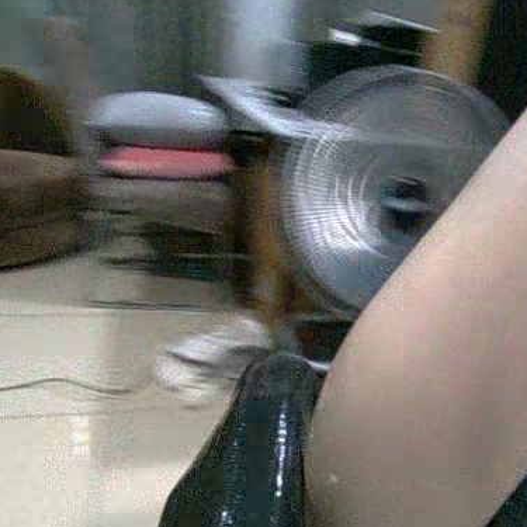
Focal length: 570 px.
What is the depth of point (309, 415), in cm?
6.9
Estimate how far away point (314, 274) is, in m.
0.932
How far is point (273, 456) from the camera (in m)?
0.060
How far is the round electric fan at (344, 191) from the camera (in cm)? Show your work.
Real size ≈ 37.7 cm
Edge pixels: (289, 258), (441, 75)
Apparent size = √((441 − 289)² + (258 − 75)²) = 238 px
Depth = focal length × real size / apparent size = 570 × 37.7 / 238 = 90.3 cm
